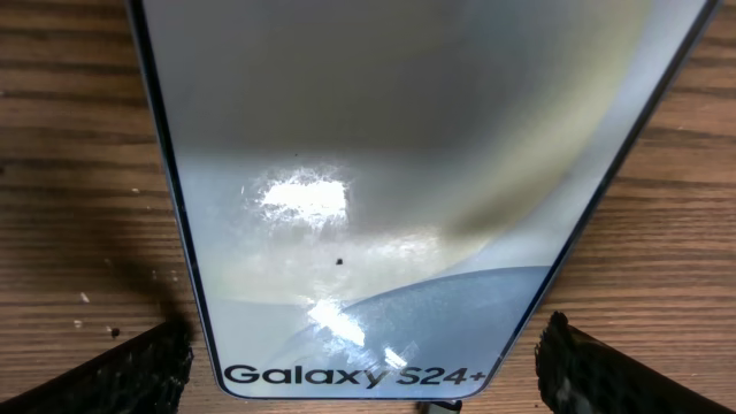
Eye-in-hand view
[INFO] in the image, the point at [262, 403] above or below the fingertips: below
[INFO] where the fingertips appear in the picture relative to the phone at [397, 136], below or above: below
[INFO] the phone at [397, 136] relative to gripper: 0.01 m to the right, 0.06 m up, 0.01 m back
